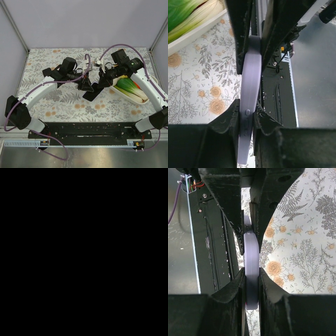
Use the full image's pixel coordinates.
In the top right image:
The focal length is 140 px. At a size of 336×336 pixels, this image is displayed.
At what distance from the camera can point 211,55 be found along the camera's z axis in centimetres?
40.4

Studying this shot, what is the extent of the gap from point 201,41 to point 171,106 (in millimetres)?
207

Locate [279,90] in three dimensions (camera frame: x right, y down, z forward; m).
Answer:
(0.092, 0.021, 0.466)

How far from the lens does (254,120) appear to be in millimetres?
92

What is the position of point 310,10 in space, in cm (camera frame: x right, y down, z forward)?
(14.3, -18.1, 33.9)

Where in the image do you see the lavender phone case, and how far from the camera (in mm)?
[250,87], 92 mm

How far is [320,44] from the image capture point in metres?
0.661

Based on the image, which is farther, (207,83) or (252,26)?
(252,26)

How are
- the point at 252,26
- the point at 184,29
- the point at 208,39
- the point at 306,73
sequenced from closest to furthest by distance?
the point at 184,29 < the point at 208,39 < the point at 252,26 < the point at 306,73

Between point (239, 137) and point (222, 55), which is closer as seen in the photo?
point (239, 137)

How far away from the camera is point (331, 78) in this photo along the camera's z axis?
615 mm

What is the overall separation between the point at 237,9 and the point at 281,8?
0.078 feet

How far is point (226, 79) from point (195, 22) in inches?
7.11

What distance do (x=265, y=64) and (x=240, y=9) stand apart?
0.156 ft

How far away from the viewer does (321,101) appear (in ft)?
1.776

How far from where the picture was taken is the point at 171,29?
335 millimetres

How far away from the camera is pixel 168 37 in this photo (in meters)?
0.331

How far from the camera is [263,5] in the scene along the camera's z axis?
0.577m
